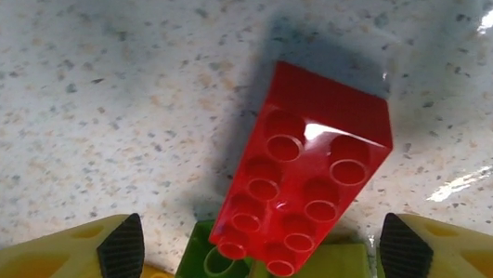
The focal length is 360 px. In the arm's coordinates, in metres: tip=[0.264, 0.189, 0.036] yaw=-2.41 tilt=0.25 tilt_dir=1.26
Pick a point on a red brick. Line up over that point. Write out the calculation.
Red brick: at (306, 163)
Where the gripper would land: (269, 204)
Gap right in the image ≈ 0.010 m
Gap up in the image ≈ 0.017 m
Image right, in the arm's axes = (cos(yaw), sin(yaw)) = (cos(-2.41), sin(-2.41)) = (-0.744, -0.668)
Image up, in the arm's axes = (-sin(yaw), cos(yaw)) = (0.668, -0.744)
Move = gap right · image right + gap up · image up = 0.010 · (-0.744, -0.668) + 0.017 · (0.668, -0.744) = (0.004, -0.019) m
New position = tip + move = (0.264, 0.189) + (0.004, -0.019) = (0.268, 0.170) m
Length of the move = √(0.004² + (-0.019)²) = 0.019 m
Lined up before the move (within 0.02 m)? 0.019 < 0.02, so yes
